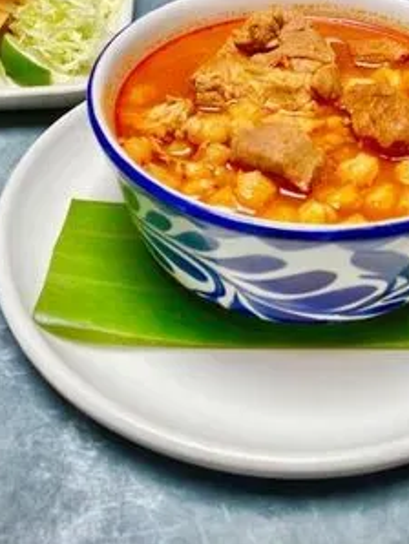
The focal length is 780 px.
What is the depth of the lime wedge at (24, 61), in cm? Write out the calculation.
Edges: (0, 39), (50, 85)
Actual size ~ 3.6 cm
Apparent size = sqrt((50 - 0)**2 + (85 - 39)**2) = 68 px
Distance = focal length * actual size / apparent size = 780 * 3.6 / 68 = 41.3 cm
